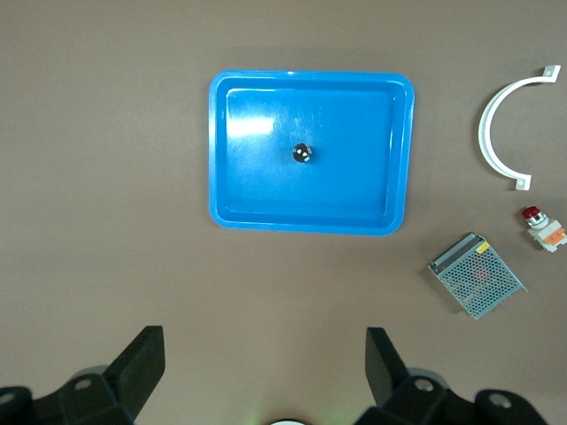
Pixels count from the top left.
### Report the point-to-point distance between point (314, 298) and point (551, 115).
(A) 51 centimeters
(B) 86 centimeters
A

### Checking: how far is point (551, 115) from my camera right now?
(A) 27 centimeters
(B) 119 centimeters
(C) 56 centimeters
C

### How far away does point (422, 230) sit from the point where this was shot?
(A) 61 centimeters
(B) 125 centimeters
A

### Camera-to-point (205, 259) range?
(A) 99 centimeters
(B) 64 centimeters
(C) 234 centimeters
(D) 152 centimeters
B

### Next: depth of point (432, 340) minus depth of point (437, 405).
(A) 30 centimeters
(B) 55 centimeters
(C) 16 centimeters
B

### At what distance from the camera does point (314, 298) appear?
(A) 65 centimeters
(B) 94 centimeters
A

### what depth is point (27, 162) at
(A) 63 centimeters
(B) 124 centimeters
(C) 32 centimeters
A

